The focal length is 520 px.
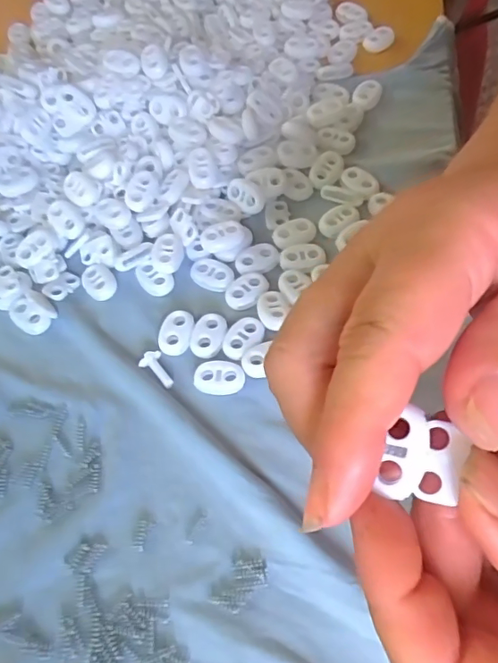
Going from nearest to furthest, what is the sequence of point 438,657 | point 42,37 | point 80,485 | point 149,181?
point 438,657 → point 80,485 → point 149,181 → point 42,37

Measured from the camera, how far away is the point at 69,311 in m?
0.251

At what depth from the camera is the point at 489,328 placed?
4.62 inches

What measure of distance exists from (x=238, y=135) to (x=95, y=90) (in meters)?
0.090

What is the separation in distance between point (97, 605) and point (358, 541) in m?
0.123

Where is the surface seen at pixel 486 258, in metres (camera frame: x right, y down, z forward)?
(0.054, -0.016, 0.119)

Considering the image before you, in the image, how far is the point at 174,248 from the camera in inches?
10.02

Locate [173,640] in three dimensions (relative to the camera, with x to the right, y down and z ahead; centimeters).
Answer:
(-2.7, 11.0, 17.6)

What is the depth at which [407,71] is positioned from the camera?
32.6 centimetres

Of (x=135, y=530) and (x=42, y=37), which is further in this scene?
(x=42, y=37)

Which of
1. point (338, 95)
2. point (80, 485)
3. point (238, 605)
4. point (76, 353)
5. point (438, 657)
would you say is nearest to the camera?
point (438, 657)

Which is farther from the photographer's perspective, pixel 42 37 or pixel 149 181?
pixel 42 37

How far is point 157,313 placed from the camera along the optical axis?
0.819 ft

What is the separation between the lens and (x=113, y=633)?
0.178 meters

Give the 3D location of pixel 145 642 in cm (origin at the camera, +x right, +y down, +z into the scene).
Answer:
(-3.7, 11.1, 17.6)

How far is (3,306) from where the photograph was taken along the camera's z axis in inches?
10.01

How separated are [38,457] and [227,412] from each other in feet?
0.270

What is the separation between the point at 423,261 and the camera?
0.381ft

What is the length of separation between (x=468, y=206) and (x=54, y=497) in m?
0.182

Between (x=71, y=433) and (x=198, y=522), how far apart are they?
0.223 ft

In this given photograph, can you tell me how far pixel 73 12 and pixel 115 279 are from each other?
0.791 ft

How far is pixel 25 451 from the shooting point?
217 mm
